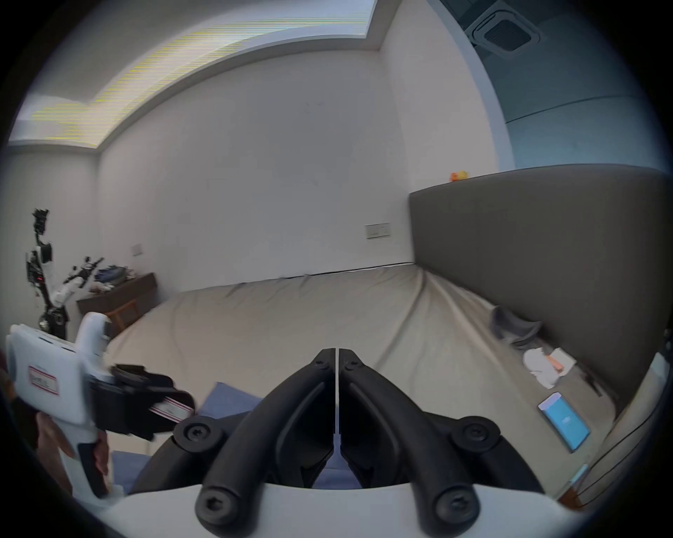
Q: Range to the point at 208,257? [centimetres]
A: About 135.2 cm
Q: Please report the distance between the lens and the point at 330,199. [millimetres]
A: About 1320 mm
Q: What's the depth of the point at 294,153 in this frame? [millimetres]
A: About 1219 mm
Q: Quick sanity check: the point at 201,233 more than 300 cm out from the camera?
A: Nope
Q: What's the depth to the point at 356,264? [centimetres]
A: About 144.2 cm
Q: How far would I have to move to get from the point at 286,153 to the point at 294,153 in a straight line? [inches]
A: About 2.1 in
